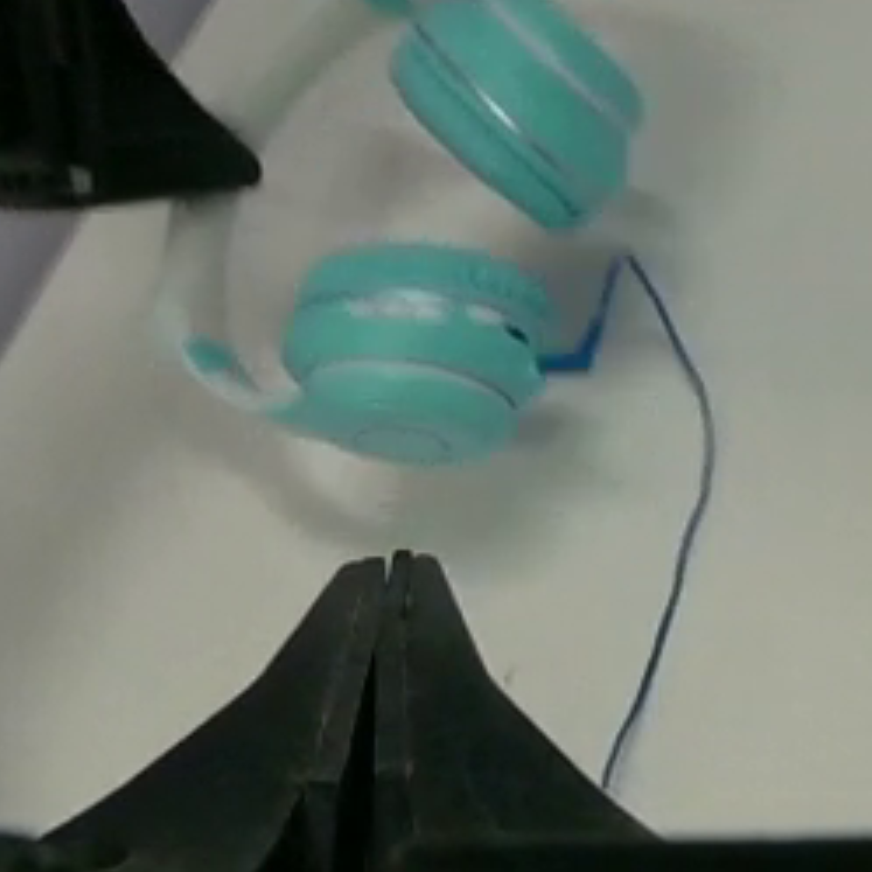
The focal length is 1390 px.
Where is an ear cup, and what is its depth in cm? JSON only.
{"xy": [499, 71], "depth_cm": 41.0}
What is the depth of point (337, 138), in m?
0.669
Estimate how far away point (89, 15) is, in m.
0.464
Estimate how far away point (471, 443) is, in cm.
43.7
